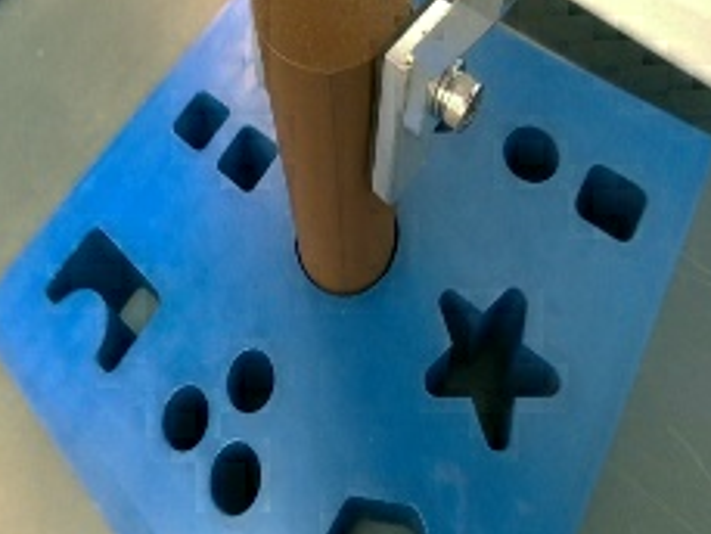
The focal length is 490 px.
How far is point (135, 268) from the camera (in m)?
0.214
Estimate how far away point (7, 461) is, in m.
0.237
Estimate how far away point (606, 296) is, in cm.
17.7
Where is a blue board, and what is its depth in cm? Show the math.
Location: (569, 194)
Edges: (55, 214), (617, 422)
Apparent size = sqrt((617 - 55)^2 + (422 - 214)^2) = 599 px
True size ≈ 24.0 cm
Depth = focal length * true size / apparent size = 490 * 24.0 / 599 = 19.6 cm
